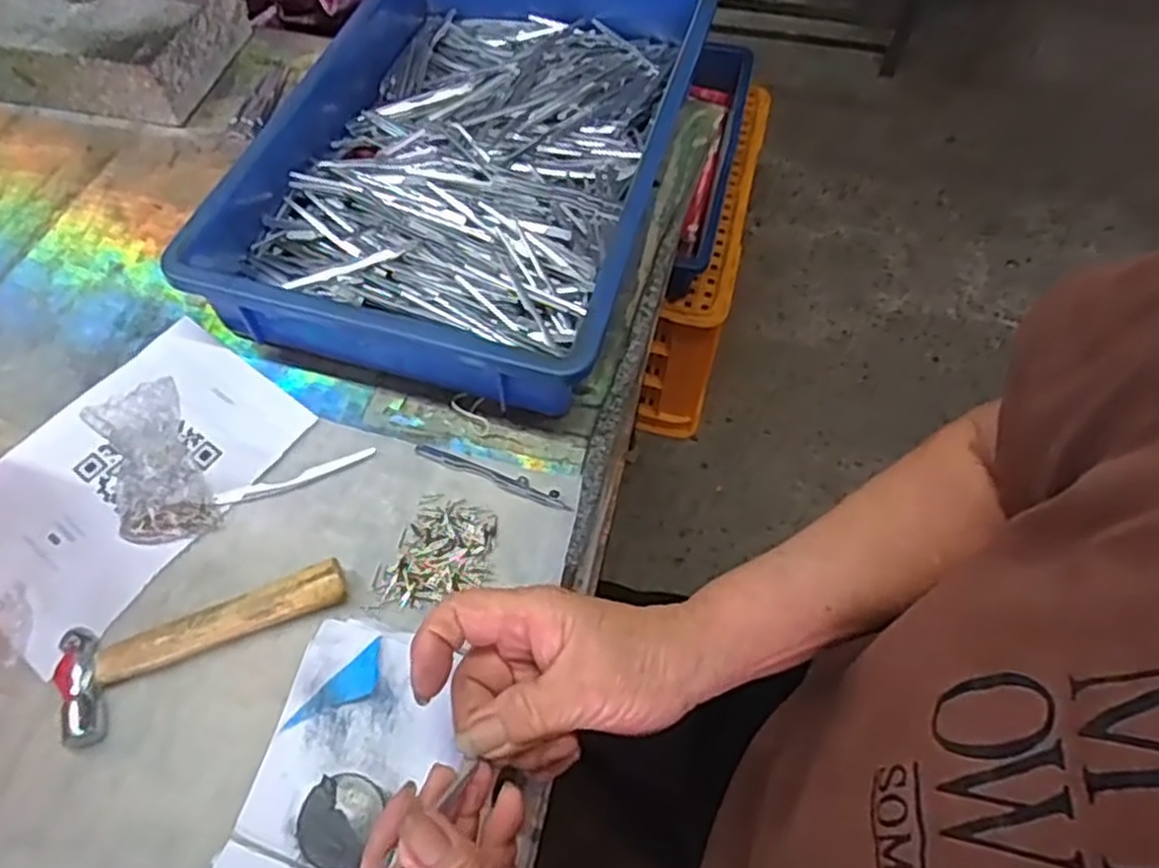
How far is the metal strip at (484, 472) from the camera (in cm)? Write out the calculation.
Edge pixels: (416, 449), (568, 504)
Actual size ≈ 10.4 cm
Apparent size = sqrt((568 - 416)^2 + (504 - 449)^2) = 162 px
Focal length ≈ 780 px
Depth = focal length * actual size / apparent size = 780 * 10.4 / 162 = 50.1 cm
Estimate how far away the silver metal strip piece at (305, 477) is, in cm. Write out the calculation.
Edge pixels: (217, 504), (376, 453)
Actual size ≈ 10.8 cm
Apparent size = sqrt((376 - 217)^2 + (504 - 453)^2) = 167 px
Depth = focal length * actual size / apparent size = 780 * 10.8 / 167 = 50.4 cm
